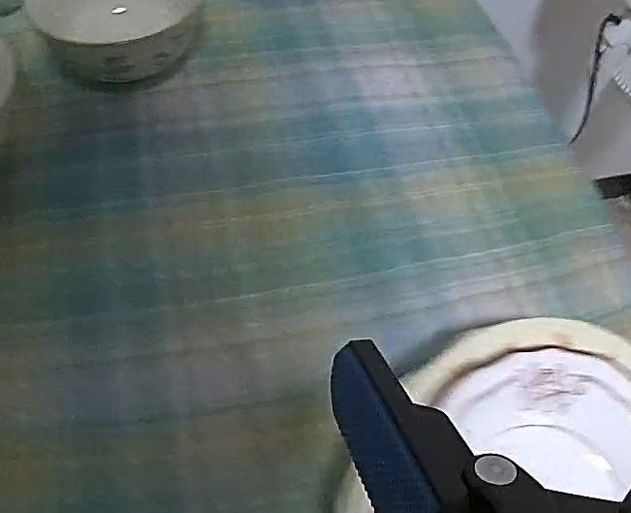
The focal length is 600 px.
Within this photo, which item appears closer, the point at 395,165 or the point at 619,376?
the point at 619,376

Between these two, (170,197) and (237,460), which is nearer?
(237,460)

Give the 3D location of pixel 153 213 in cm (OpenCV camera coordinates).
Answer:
(-9.5, -2.5, 34.1)

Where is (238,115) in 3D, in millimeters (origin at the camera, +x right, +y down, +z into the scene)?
(-50, -94, 390)

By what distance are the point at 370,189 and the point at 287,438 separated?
0.533 ft

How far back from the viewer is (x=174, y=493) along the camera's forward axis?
0.264 metres

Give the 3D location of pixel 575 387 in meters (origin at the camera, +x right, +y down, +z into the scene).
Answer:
(0.132, 0.066, 0.274)

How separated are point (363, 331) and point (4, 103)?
23.1 centimetres

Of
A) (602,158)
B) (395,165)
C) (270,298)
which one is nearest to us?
(270,298)

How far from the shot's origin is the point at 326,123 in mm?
396

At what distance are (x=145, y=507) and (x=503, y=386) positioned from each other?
174 millimetres

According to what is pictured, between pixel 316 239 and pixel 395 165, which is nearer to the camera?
pixel 316 239

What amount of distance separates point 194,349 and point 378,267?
11.4 cm

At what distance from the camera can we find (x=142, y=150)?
364mm

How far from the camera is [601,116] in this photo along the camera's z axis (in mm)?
1076

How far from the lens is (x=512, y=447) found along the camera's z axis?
27.0 cm

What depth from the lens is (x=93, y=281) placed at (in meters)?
0.312

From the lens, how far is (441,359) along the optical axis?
0.275 meters

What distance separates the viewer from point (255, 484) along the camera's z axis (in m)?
0.273

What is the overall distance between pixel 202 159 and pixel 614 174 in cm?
122.3

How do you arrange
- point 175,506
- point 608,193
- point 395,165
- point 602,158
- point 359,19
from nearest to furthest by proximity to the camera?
point 175,506 → point 395,165 → point 359,19 → point 602,158 → point 608,193

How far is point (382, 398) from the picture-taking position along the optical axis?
10.2cm

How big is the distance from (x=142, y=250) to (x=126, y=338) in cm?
5.4
